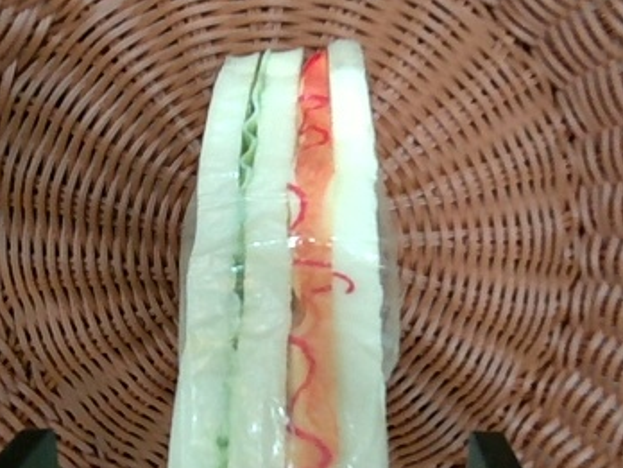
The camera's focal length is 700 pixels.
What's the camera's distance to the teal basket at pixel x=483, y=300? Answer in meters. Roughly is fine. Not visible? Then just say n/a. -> n/a
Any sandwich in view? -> Yes.
